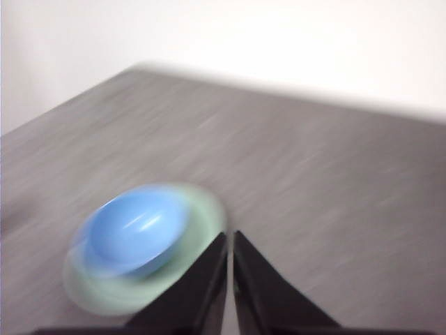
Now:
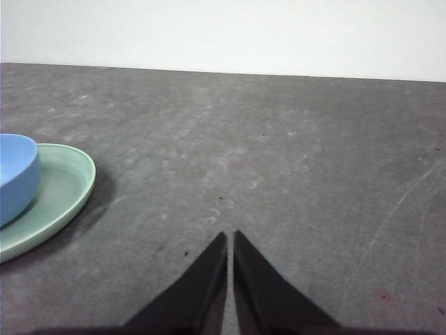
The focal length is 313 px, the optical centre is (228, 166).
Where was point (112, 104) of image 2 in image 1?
[228, 136]
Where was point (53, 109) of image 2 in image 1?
[182, 137]
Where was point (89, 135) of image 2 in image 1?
[212, 173]
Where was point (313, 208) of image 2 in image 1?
[403, 300]
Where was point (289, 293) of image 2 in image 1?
on the gripper
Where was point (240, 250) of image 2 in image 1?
on the gripper
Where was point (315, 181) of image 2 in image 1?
[410, 268]
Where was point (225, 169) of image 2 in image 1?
[326, 235]
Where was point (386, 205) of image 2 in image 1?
out of view
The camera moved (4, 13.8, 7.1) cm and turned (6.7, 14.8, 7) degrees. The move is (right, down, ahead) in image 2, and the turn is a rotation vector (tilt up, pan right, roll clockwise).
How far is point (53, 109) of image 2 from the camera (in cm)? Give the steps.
Match in image 1: (182, 137)
Lens distortion: small
Without the rotation = (182, 137) rotated by (-6.7, -14.8, -7) degrees = (93, 184)
Disparity in y = 184 − 109 = 75 px
Pixels from centre = 184 − 166 = 18 px
Depth = (focal length × move down − pixels from centre × move ahead) / disparity = (313 × 13.8 − 18 × 7.1) / 75 = (4319.4 − 127.8) / 75 = 4191.6 / 75 = 55.9 cm
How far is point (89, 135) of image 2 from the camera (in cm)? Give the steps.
Match in image 1: (212, 173)
Lens distortion: small
Without the rotation = (212, 173) rotated by (-6.7, -14.8, -7) degrees = (131, 218)
Disparity in y = 218 − 135 = 83 px
Pixels from centre = 218 − 166 = 52 px
Depth = (focal length × move down − pixels from centre × move ahead) / disparity = (313 × 13.8 − 52 × 7.1) / 83 = (4319.4 − 369.2) / 83 = 3950.2 / 83 = 47.6 cm
